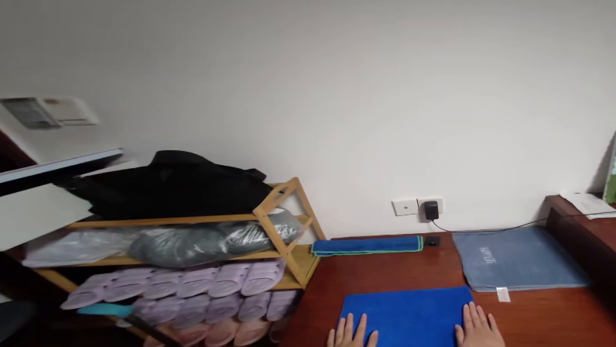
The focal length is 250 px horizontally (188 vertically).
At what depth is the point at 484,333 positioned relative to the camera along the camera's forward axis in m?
0.420

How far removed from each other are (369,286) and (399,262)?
0.435 feet

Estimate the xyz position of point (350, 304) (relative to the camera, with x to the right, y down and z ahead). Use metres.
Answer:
(0.100, 0.463, 0.654)

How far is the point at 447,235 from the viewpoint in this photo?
78.2 centimetres

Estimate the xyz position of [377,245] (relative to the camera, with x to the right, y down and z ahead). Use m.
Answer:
(0.225, 0.336, 0.844)

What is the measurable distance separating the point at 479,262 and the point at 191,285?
0.908 m

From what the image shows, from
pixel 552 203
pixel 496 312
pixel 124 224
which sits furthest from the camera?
pixel 124 224

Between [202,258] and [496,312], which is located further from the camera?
[202,258]

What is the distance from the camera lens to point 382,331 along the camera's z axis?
0.537 meters

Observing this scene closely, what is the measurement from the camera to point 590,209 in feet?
1.625

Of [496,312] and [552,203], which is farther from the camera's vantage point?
[552,203]

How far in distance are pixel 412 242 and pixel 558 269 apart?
0.467 meters

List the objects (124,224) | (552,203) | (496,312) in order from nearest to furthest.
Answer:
(496,312)
(552,203)
(124,224)

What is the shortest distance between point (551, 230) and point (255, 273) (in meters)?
1.028

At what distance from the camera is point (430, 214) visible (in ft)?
2.436

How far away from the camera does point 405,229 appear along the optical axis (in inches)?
34.32

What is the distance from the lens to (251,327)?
1071 millimetres

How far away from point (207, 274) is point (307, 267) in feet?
1.002

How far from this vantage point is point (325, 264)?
2.844 ft

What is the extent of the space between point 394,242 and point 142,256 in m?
0.674

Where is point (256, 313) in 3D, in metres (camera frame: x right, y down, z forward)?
(-0.165, 0.632, 0.954)

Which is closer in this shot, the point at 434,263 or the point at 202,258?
the point at 434,263

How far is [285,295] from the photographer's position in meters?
0.958
